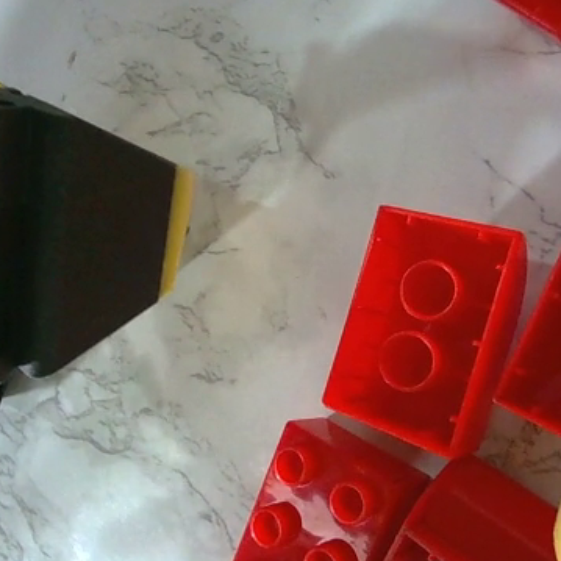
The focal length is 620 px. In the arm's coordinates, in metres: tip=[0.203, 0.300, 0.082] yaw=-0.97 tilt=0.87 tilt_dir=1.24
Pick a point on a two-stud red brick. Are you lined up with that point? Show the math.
Two-stud red brick: pixel (424, 332)
Spot straight below the gripper: (387, 483)
Gap right in the picture ≈ 0.011 m
Gap up in the picture ≈ 0.031 m
Picture right, in the arm's axes = (cos(yaw), sin(yaw)) = (cos(-0.97), sin(-0.97)) = (0.565, -0.825)
Picture up, in the arm's axes = (-sin(yaw), cos(yaw)) = (0.825, 0.565)
Move = gap right · picture right + gap up · picture up = 0.011 · (0.565, -0.825) + 0.031 · (0.825, 0.565) = (0.032, 0.008) m
Target = tip + move = (0.203, 0.300) + (0.032, 0.008) = (0.235, 0.308) m
Length of the move = √(0.032² + 0.008²) = 0.033 m
Lined up (within 0.02 m)? 0.033 ≥ 0.02, so no
